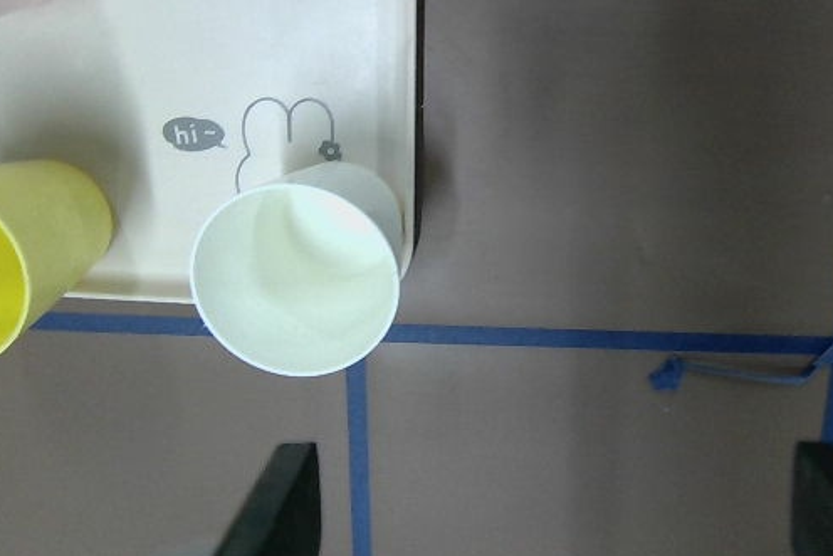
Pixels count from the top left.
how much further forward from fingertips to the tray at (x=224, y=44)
20.1 cm
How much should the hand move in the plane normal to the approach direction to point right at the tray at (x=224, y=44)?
left: 13.9 cm, up: 9.5 cm
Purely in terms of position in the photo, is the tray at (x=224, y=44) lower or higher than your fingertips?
higher
